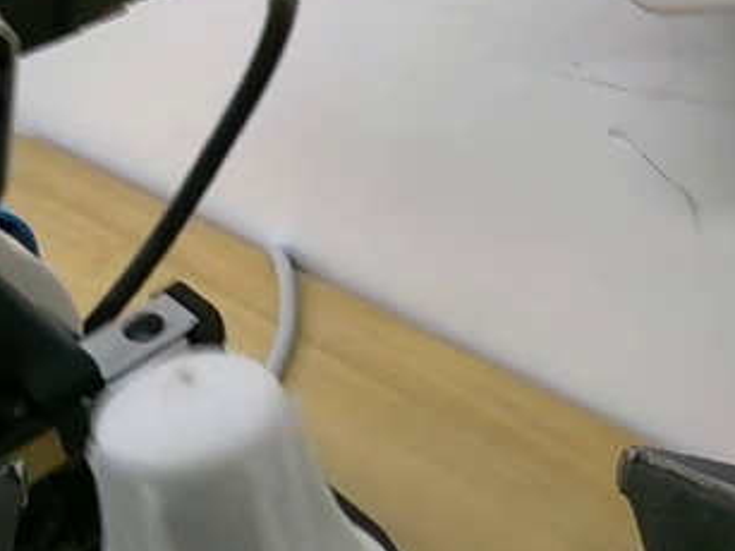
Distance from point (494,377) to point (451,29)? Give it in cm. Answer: 13.5
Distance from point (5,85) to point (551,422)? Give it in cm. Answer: 27.8
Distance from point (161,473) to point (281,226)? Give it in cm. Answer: 37.4
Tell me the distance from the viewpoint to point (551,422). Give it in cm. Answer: 34.7
